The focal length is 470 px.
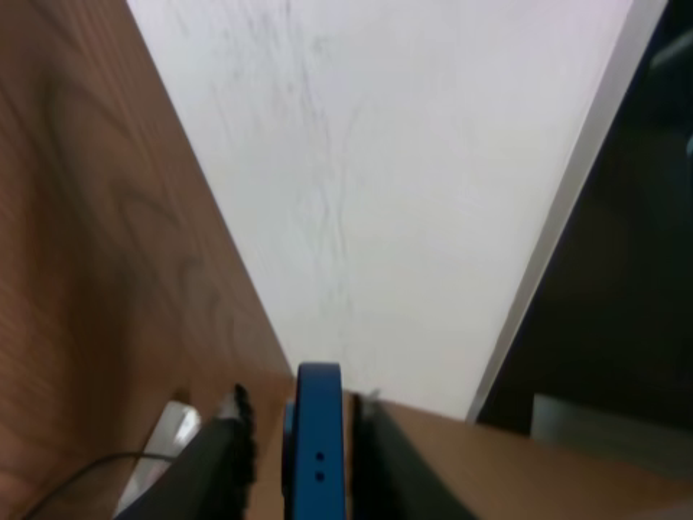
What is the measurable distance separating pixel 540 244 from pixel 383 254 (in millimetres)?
166

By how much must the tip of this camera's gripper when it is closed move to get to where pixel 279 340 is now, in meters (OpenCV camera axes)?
(-0.118, 0.116, 0.780)

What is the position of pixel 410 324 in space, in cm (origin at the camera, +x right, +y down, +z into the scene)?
(8.9, 9.1, 67.2)

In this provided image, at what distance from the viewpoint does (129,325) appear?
17.36 inches

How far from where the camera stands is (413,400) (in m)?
0.918

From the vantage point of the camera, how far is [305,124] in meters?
0.420

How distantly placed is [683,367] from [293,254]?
584 mm

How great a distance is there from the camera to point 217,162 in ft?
1.632

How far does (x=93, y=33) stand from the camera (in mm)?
334

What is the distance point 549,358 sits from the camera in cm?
78.2

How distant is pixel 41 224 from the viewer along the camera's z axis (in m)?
0.322

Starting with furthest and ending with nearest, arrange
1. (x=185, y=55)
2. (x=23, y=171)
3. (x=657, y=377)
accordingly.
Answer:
1. (x=657, y=377)
2. (x=185, y=55)
3. (x=23, y=171)

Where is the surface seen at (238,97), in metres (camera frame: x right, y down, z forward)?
(-0.097, -0.146, 0.414)

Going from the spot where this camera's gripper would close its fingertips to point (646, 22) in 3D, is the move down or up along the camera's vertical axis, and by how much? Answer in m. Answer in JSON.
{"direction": "up", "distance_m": 0.172}

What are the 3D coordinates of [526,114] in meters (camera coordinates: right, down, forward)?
(0.131, -0.107, 0.356)

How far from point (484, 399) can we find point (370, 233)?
1.656 feet

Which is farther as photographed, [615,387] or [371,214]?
[615,387]

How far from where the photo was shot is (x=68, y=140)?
33.0 centimetres

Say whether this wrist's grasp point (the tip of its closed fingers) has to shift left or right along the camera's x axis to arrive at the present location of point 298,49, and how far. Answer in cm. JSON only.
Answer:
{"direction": "left", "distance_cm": 2.9}

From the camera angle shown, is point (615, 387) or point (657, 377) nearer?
point (657, 377)

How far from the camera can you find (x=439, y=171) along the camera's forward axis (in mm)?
423

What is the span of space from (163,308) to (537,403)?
2.369 ft

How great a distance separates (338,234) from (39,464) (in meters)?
0.362

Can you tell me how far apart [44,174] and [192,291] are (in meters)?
0.250

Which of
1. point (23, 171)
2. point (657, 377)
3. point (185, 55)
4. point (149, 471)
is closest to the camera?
point (23, 171)

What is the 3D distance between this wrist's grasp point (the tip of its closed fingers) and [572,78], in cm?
32.0

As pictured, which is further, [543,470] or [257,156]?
[543,470]
